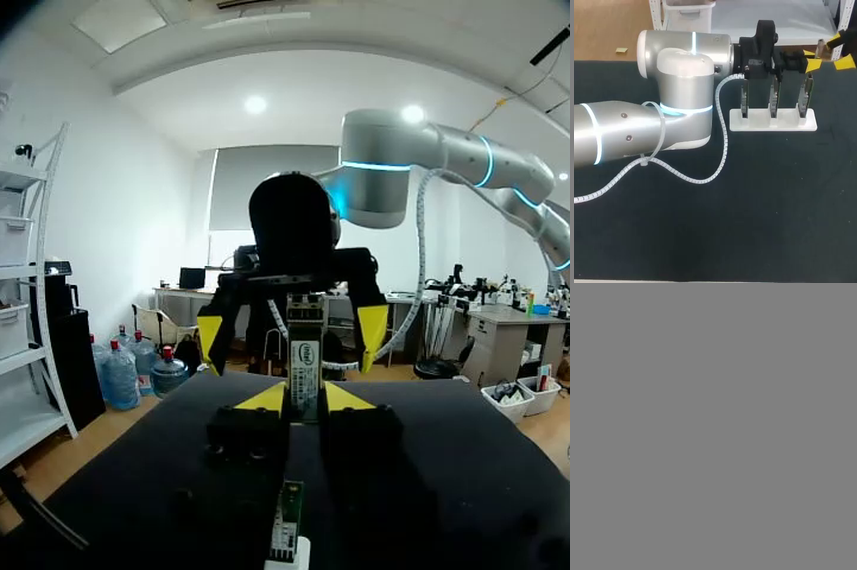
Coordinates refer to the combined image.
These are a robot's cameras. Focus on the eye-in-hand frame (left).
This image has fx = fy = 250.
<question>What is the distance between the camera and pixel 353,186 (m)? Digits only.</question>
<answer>0.306</answer>
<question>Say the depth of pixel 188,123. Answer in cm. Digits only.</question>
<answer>219.1</answer>
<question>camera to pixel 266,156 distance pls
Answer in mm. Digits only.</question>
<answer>2872</answer>
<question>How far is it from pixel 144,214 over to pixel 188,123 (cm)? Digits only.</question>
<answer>110.0</answer>
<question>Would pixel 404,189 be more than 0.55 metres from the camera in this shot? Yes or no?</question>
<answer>no</answer>
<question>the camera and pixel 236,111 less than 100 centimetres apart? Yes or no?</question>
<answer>no</answer>
